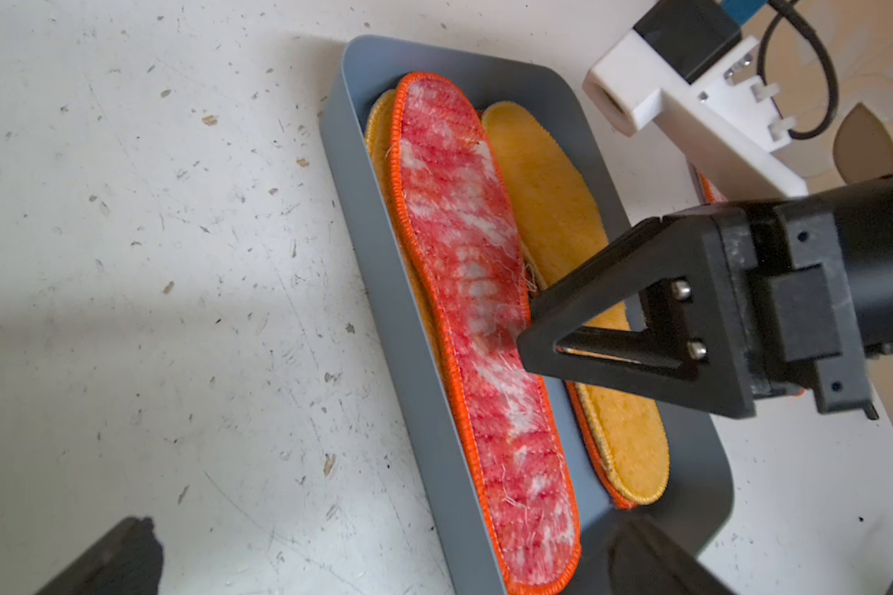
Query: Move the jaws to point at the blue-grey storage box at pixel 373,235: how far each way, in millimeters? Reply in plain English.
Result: Relative to where the gripper currently aims, the blue-grey storage box at pixel 373,235 lies 6 mm to the left and 7 mm up.
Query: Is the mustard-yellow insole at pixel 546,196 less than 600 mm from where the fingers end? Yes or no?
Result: Yes
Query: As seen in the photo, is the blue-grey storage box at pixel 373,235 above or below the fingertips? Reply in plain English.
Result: The blue-grey storage box at pixel 373,235 appears above the fingertips in the photo.
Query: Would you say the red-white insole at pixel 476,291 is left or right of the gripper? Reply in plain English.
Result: Relative to the end effector, the red-white insole at pixel 476,291 falls on the right.
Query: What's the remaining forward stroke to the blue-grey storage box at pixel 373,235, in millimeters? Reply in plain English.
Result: Looking down the gripper's axis, the fingertips are behind the blue-grey storage box at pixel 373,235 by 132 mm.
